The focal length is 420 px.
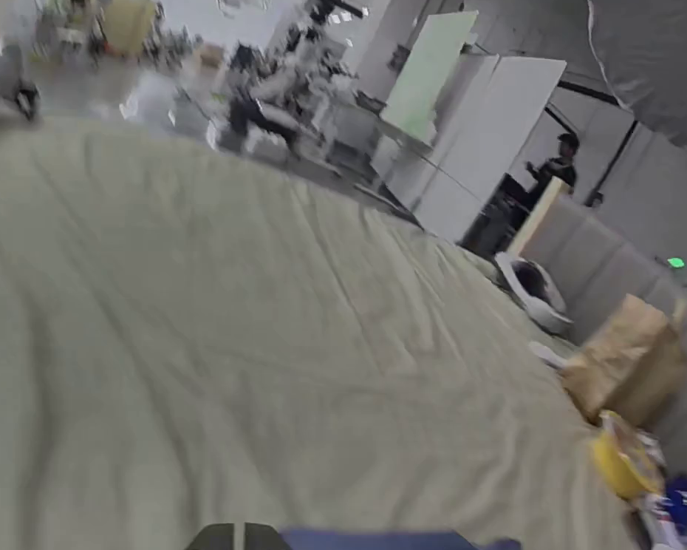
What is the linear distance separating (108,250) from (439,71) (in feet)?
13.710

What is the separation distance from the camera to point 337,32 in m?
6.454

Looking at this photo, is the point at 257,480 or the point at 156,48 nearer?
the point at 257,480

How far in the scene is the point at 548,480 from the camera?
1.511 ft

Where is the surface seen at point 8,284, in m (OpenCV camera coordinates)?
(-0.260, -0.003, 0.258)

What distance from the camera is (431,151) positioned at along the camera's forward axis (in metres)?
3.997

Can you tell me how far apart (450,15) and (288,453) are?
15.679 feet

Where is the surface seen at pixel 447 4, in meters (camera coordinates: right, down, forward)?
(1.707, -3.966, 5.397)

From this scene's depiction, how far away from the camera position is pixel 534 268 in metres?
1.199

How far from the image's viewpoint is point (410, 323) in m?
0.598

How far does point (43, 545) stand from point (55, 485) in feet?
0.118

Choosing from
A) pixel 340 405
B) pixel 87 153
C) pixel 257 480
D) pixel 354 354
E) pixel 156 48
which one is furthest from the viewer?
pixel 156 48

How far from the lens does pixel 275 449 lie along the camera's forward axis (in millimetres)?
273

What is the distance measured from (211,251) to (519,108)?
122.19 inches

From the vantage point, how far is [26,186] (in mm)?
398

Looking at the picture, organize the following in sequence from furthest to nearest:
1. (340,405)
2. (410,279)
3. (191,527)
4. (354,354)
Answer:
(410,279) → (354,354) → (340,405) → (191,527)

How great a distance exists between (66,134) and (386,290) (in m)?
0.620

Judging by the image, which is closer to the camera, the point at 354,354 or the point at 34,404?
the point at 34,404

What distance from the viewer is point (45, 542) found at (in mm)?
134

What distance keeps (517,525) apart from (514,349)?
0.471 m

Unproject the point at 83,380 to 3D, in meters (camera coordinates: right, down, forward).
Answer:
(-0.167, 0.065, 0.228)

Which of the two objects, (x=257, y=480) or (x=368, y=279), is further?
(x=368, y=279)

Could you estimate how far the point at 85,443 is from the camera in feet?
0.632
